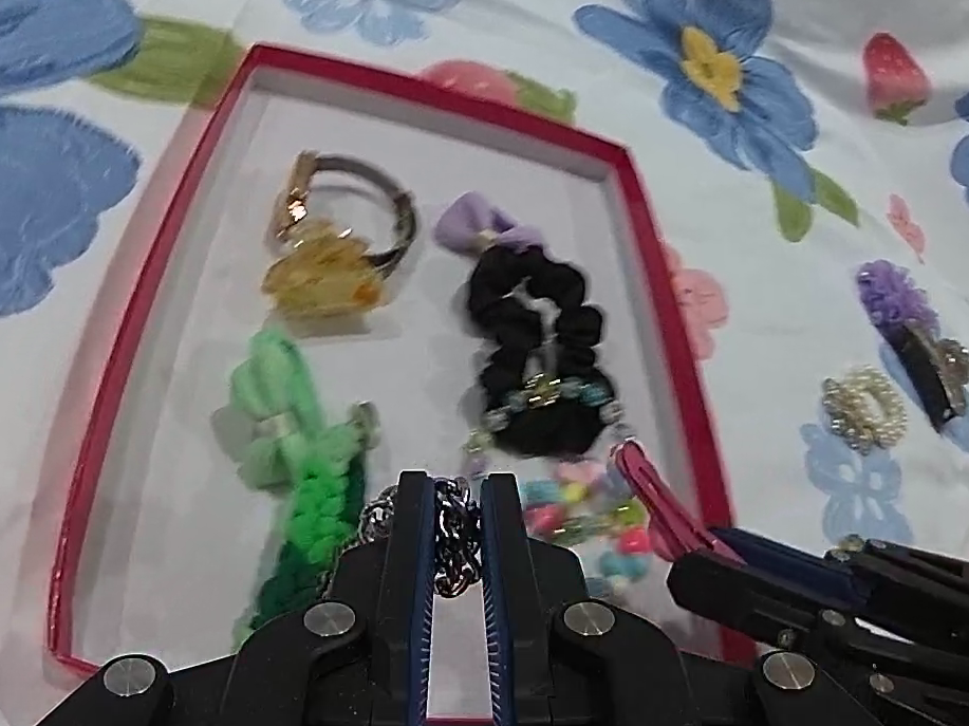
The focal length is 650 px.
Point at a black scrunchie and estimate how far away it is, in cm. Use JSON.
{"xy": [563, 426], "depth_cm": 23.5}
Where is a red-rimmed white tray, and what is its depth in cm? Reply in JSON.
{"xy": [164, 550], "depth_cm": 16.9}
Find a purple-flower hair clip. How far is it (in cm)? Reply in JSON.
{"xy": [469, 225], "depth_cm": 28.8}
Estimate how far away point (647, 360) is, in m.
0.29
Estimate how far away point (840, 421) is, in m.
0.34
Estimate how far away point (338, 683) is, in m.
0.07
